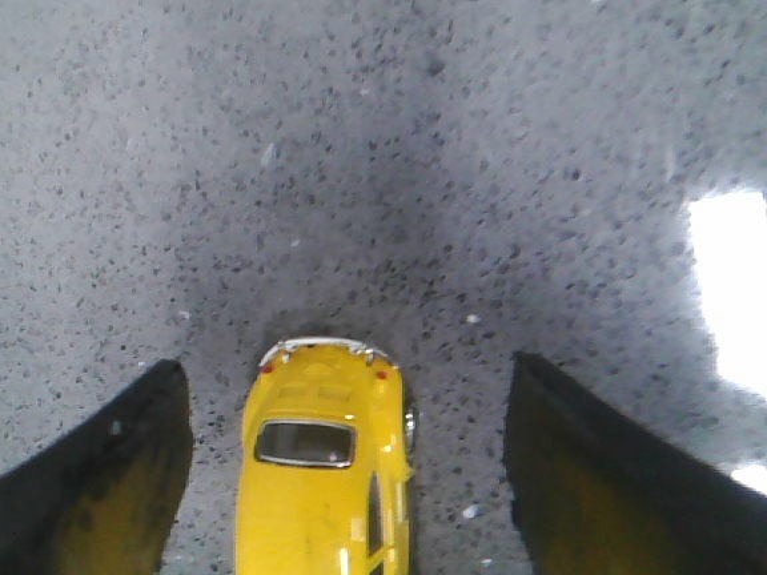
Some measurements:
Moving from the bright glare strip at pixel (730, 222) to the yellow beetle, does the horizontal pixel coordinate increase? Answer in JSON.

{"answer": "no"}

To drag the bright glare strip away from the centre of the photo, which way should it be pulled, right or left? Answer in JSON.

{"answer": "right"}

